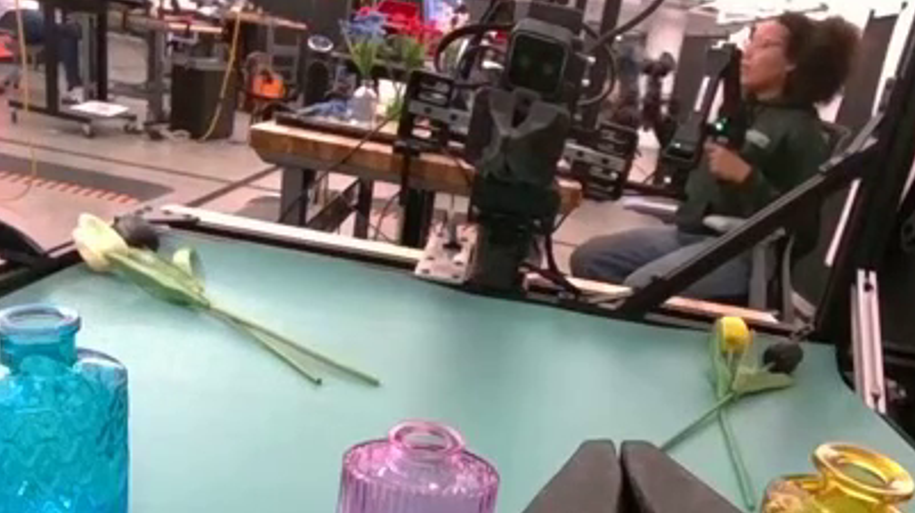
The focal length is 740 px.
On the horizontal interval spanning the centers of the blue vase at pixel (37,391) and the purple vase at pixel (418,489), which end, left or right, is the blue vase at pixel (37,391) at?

left

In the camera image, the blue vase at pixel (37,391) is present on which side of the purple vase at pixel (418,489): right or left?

left

